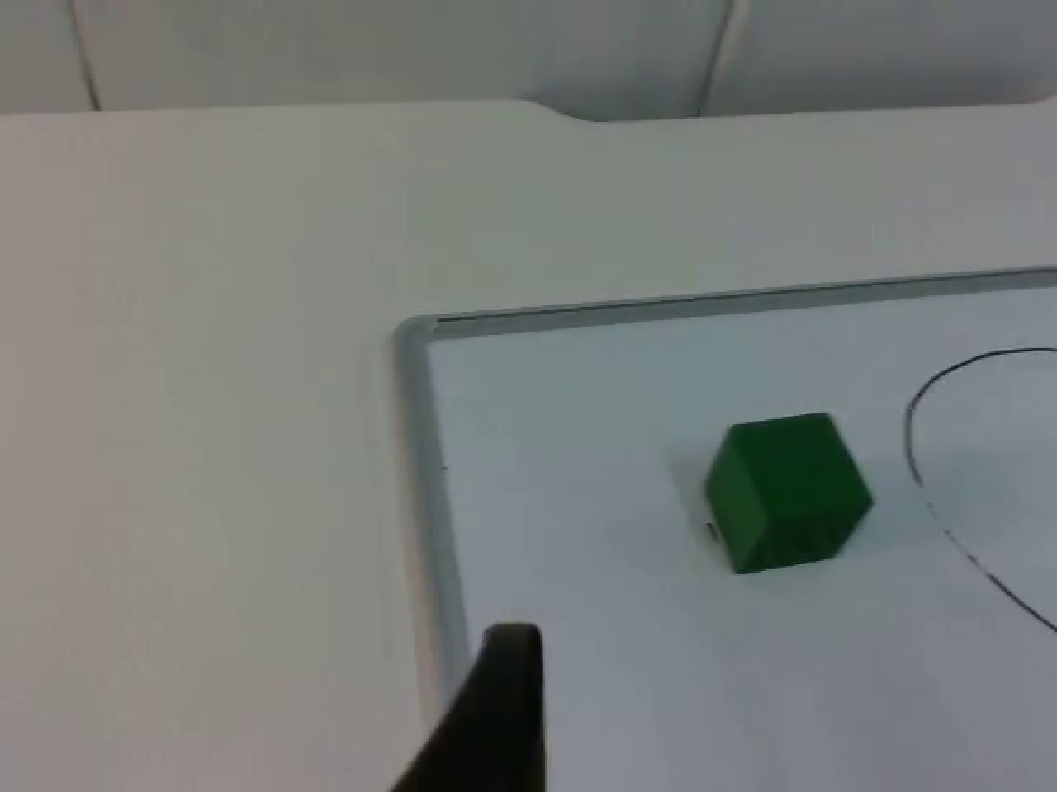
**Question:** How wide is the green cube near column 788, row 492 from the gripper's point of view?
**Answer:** approximately 7.1 cm

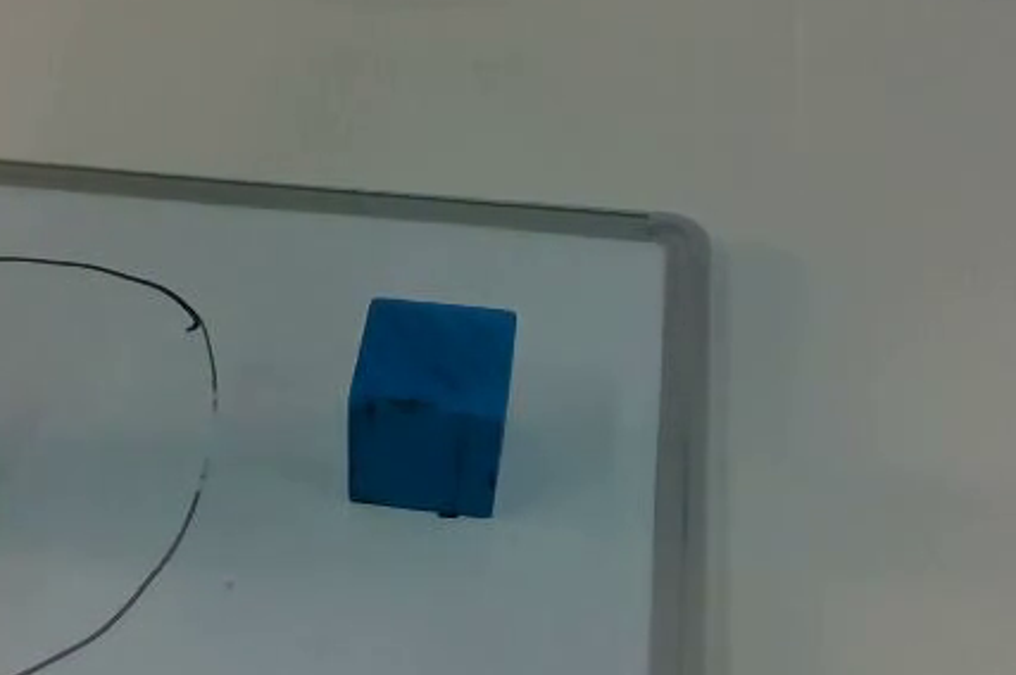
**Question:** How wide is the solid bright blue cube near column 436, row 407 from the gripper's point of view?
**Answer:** approximately 4.9 cm

